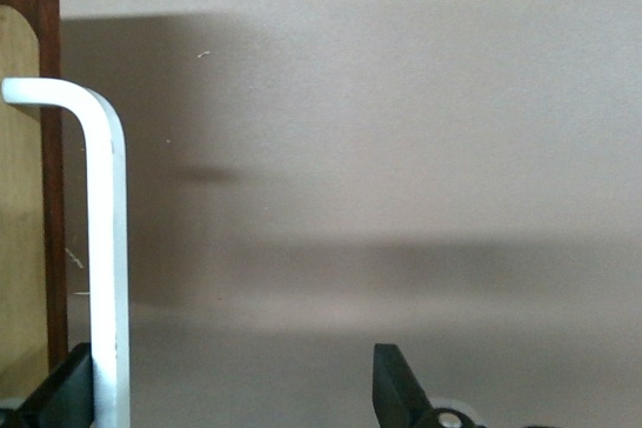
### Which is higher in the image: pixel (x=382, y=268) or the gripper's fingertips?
pixel (x=382, y=268)

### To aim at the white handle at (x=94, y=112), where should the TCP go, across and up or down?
left 3.9 centimetres, up 8.5 centimetres

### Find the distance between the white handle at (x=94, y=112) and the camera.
about 12.8 centimetres

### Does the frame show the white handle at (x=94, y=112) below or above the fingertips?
above

